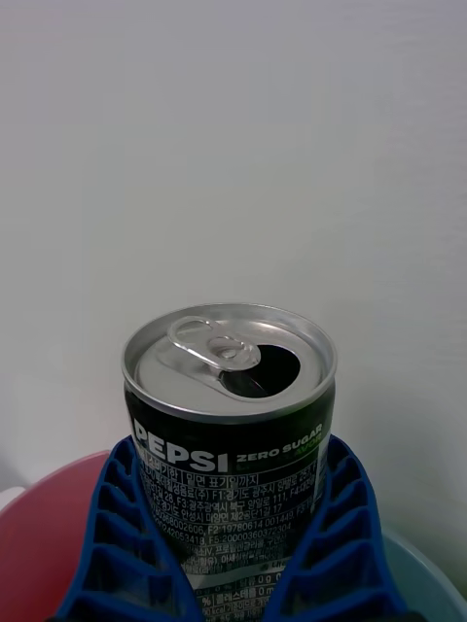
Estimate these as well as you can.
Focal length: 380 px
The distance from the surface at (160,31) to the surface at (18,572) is 14.9 in.
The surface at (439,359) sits 6.3 in from the camera.
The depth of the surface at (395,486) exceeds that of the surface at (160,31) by 1.3 in.
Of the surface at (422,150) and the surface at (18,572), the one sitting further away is the surface at (18,572).
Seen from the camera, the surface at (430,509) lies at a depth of 7.7 in.
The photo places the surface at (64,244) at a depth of 11.0 in.
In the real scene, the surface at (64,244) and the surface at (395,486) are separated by 10.4 in, point to point.
